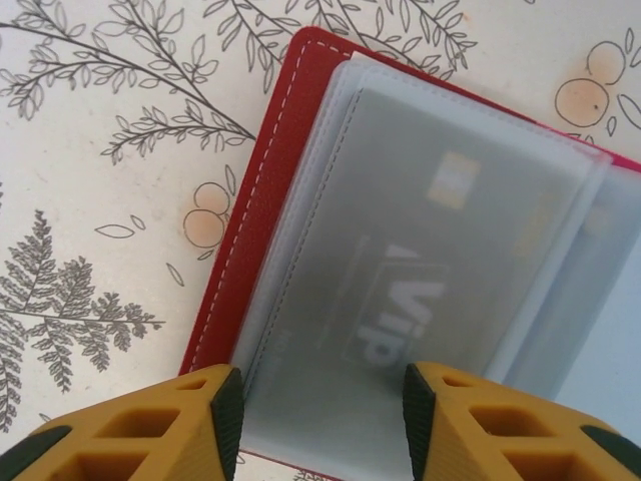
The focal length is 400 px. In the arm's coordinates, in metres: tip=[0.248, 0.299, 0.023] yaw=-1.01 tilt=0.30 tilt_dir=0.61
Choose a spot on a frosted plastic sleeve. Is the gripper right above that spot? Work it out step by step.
Frosted plastic sleeve: pixel (300, 331)
Where the gripper would land: (324, 383)
Offset right in the image ≈ -0.005 m
Offset up in the image ≈ 0.013 m
Image right, in the arm's axes = (cos(yaw), sin(yaw)) = (cos(-1.01), sin(-1.01)) = (0.532, -0.847)
Image up, in the arm's axes = (-sin(yaw), cos(yaw)) = (0.847, 0.532)
Move = offset right * image right + offset up * image up = -0.005 * (0.532, -0.847) + 0.013 * (0.847, 0.532) = (0.008, 0.011) m
New position = tip + move = (0.248, 0.299) + (0.008, 0.011) = (0.256, 0.310) m
Length of the move = sqrt(0.008^2 + 0.011^2) = 0.014 m
Lined up (within 0.02 m)? 0.014 < 0.02, so yes
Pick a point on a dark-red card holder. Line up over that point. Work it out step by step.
Dark-red card holder: pixel (250, 200)
Where the gripper would land: (324, 383)
Offset right in the image ≈ -0.016 m
Offset up in the image ≈ 0.043 m
Image right, in the arm's axes = (cos(yaw), sin(yaw)) = (cos(-1.01), sin(-1.01)) = (0.532, -0.847)
Image up, in the arm's axes = (-sin(yaw), cos(yaw)) = (0.847, 0.532)
Move = offset right * image right + offset up * image up = -0.016 * (0.532, -0.847) + 0.043 * (0.847, 0.532) = (0.028, 0.036) m
New position = tip + move = (0.248, 0.299) + (0.028, 0.036) = (0.276, 0.335) m
Length of the move = sqrt(0.028^2 + 0.036^2) = 0.046 m
Lined up before the move (within 0.02 m)? 0.046 >= 0.02, so no
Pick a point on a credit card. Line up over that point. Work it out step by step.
Credit card: pixel (396, 291)
Where the gripper would land: (324, 383)
Offset right in the image ≈ 0.017 m
Offset up in the image ≈ 0.023 m
Image right, in the arm's axes = (cos(yaw), sin(yaw)) = (cos(-1.01), sin(-1.01)) = (0.532, -0.847)
Image up, in the arm's axes = (-sin(yaw), cos(yaw)) = (0.847, 0.532)
Move = offset right * image right + offset up * image up = 0.017 * (0.532, -0.847) + 0.023 * (0.847, 0.532) = (0.029, -0.002) m
New position = tip + move = (0.248, 0.299) + (0.029, -0.002) = (0.277, 0.297) m
Length of the move = sqrt(0.029^2 + (-0.002)^2) = 0.029 m
Lined up before the move (within 0.02 m)? 0.029 >= 0.02, so no
